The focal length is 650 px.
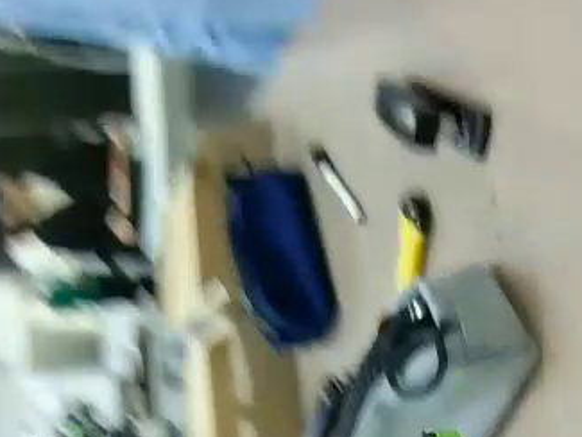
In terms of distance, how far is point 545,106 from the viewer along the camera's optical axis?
36.9 centimetres

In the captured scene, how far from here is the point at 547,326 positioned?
36.9cm

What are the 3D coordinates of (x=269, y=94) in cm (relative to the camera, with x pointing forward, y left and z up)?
(88.5, 2.7, 17.1)

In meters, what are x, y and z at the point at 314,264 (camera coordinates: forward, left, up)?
(0.707, -0.026, -0.049)

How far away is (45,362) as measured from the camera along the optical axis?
5.419 m

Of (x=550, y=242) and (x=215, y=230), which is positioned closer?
(x=550, y=242)

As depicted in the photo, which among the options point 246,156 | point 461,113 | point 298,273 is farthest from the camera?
point 246,156

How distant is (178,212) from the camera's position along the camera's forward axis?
1065 millimetres

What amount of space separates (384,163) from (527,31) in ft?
0.709

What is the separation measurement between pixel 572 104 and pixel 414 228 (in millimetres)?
181

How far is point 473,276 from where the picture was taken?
1.316 ft

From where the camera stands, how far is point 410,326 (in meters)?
0.377

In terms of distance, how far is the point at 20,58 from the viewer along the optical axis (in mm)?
5043

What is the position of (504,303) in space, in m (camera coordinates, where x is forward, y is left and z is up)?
(0.389, -0.133, -0.050)

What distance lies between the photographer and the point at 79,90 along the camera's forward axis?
5.217 m

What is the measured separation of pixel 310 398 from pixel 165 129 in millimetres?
1999

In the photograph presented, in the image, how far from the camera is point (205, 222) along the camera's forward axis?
0.963m

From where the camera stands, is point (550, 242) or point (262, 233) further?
point (262, 233)

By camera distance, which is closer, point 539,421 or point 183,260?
point 539,421

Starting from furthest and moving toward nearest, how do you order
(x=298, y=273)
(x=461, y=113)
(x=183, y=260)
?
(x=183, y=260) > (x=298, y=273) > (x=461, y=113)

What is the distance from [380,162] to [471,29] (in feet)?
0.575

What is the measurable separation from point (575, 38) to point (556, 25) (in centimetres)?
1.9

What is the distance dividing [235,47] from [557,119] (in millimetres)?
532
